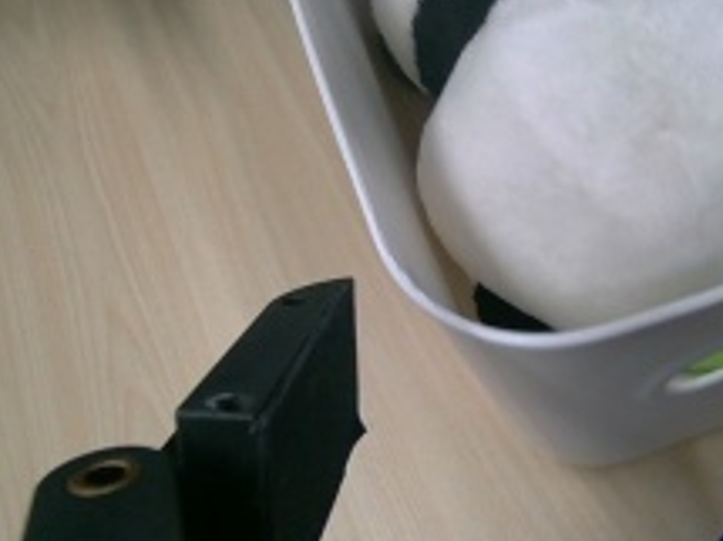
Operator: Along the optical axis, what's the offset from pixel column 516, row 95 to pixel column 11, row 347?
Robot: 17 cm.
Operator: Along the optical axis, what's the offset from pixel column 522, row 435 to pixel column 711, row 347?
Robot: -12 cm.
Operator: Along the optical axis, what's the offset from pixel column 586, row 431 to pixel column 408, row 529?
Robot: 8 cm.
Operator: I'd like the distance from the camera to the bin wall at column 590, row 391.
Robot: 15 cm.
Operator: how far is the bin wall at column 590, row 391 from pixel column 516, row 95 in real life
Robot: 8 cm.
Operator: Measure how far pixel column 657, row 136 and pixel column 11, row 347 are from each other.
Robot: 31 cm.
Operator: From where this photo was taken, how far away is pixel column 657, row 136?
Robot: 17 cm.
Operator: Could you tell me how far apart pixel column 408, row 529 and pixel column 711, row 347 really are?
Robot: 16 cm.
